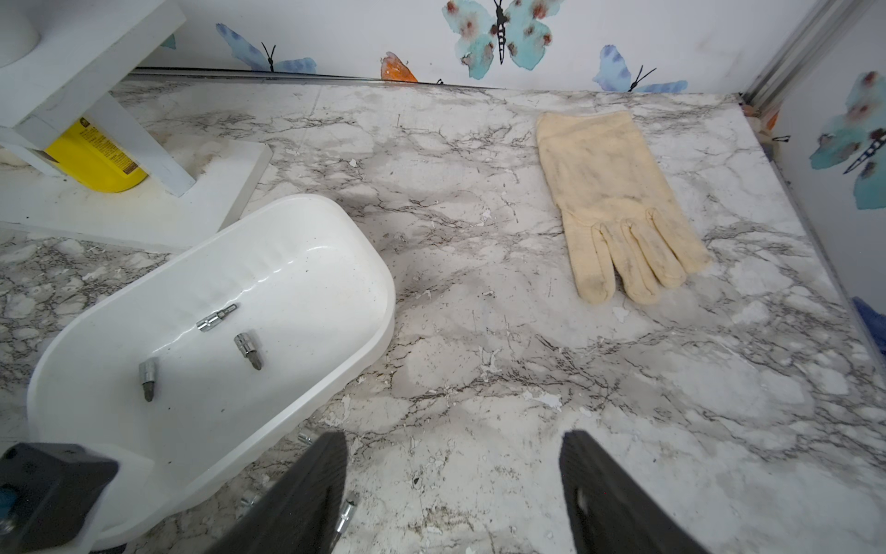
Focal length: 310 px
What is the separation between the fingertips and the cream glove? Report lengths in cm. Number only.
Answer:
31.6
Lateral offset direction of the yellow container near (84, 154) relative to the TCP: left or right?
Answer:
left
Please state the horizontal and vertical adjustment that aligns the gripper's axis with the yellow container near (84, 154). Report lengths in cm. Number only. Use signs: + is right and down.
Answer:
[-36.1, -5.0]
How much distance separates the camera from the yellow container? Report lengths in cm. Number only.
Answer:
30.8
